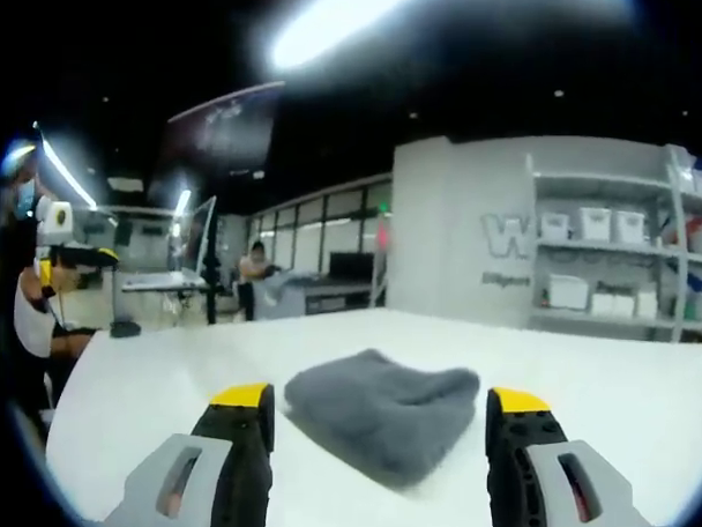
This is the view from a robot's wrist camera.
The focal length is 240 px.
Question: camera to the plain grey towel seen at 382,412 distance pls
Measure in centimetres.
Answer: 20.9 cm from the camera.

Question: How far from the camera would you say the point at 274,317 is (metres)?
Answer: Somewhere near 2.505 m.

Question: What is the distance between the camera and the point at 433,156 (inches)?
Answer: Depth: 103.0 in.

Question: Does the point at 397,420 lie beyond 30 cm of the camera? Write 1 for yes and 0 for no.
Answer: 0

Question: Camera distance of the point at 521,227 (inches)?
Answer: Approximately 81.2 in.

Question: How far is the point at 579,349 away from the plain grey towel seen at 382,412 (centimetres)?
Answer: Estimated: 66.0 cm.

